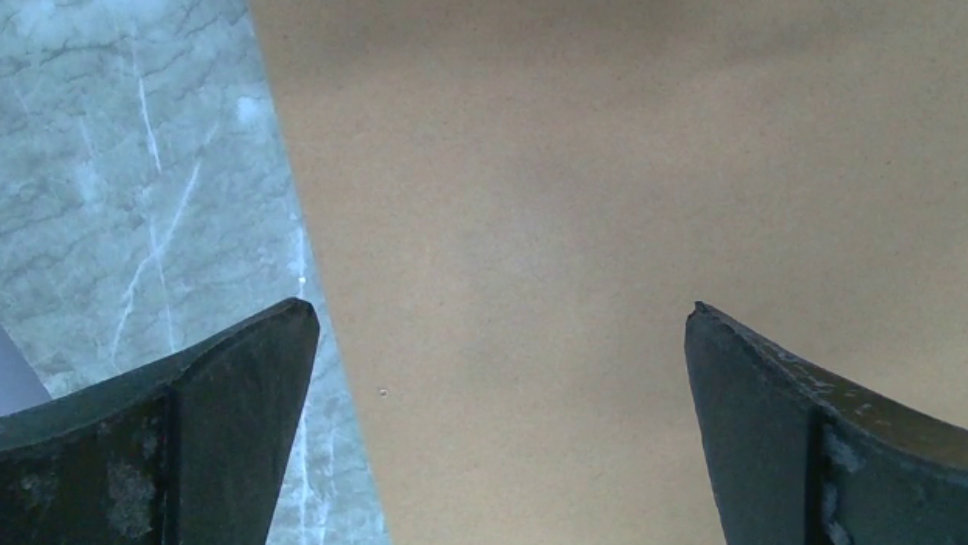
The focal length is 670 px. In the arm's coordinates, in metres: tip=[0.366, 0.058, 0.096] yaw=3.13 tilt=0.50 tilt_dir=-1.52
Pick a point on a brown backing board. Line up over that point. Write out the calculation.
Brown backing board: at (774, 86)
Where the gripper would land: (516, 191)
Gap right in the picture ~ 0.082 m
Gap up in the picture ~ 0.037 m
Picture right, in the arm's axes = (cos(yaw), sin(yaw)) = (cos(3.13), sin(3.13)) = (-1.000, 0.012)
Picture up, in the arm's axes = (-sin(yaw), cos(yaw)) = (-0.012, -1.000)
Move = gap right * picture right + gap up * picture up = 0.082 * (-1.000, 0.012) + 0.037 * (-0.012, -1.000) = (-0.082, -0.036) m
New position = tip + move = (0.366, 0.058) + (-0.082, -0.036) = (0.284, 0.022) m
Distance to move = sqrt((-0.082)**2 + (-0.036)**2) = 0.090 m
Lined up already (within 0.02 m)? 0.090 >= 0.02, so no
